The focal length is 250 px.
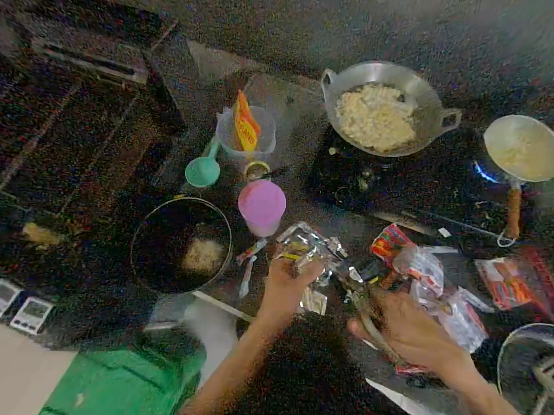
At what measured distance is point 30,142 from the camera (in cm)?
56.1

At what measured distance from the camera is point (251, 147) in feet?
2.097

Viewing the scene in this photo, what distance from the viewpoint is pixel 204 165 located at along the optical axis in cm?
75.6

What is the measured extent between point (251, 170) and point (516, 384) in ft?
2.773

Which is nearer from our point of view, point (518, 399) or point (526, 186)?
point (518, 399)

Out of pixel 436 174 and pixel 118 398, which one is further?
pixel 118 398

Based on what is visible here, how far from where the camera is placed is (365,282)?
2.248 ft

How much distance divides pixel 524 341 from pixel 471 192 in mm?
389

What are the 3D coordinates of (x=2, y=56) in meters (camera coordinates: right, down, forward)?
(-0.457, -0.253, 0.424)

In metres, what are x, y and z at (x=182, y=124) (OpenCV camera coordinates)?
(-0.265, -0.236, 0.711)

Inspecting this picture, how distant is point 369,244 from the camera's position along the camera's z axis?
70.6cm

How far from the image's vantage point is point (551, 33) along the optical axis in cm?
60.3

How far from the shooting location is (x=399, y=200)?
696 mm

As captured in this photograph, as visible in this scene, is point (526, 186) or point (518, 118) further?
point (526, 186)

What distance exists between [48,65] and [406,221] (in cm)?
88.7

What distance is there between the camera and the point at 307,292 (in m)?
0.673

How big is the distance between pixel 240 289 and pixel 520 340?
72.0cm

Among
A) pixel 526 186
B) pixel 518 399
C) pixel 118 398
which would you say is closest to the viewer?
pixel 518 399

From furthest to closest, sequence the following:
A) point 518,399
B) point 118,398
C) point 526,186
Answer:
point 118,398
point 526,186
point 518,399

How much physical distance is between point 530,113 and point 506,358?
648mm

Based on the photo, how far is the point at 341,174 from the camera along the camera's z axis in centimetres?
70.1

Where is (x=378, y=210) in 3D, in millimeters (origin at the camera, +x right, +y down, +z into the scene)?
(286, 9, 703)

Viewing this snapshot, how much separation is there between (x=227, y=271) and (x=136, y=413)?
636 millimetres
